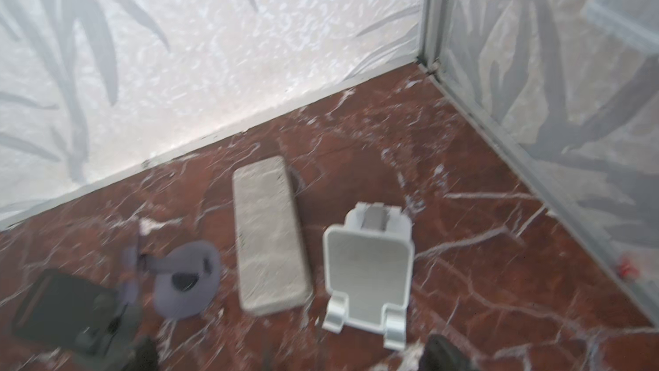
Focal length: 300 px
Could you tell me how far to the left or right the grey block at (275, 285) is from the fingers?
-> Left 0.5 inches
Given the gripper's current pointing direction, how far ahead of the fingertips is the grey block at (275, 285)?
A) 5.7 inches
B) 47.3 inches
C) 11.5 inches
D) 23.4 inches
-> A
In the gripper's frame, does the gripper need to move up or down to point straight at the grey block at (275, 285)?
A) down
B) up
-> A
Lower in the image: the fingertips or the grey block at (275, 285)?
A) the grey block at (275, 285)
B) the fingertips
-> B
